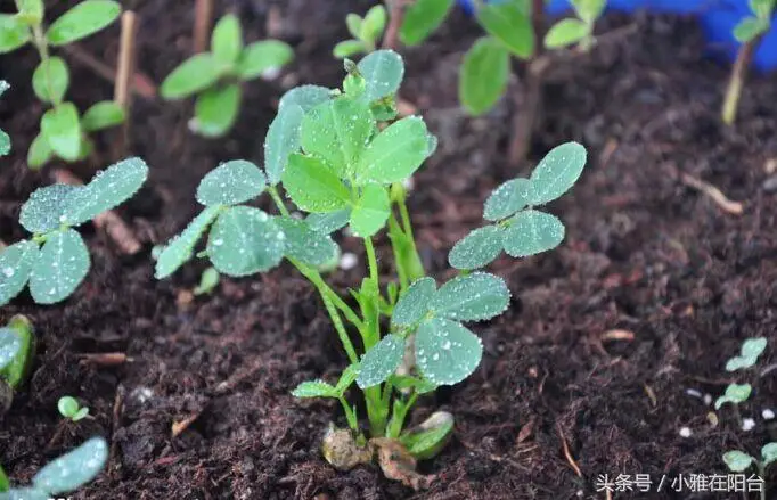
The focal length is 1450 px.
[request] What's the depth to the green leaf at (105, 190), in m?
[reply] 0.384 metres
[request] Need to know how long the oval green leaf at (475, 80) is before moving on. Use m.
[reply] 0.028 metres
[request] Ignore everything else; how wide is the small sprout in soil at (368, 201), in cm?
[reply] 11.9 centimetres
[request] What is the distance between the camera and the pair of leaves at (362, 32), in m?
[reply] 0.467 metres
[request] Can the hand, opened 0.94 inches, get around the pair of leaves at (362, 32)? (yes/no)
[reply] Yes
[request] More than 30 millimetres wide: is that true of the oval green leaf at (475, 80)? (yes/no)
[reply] No
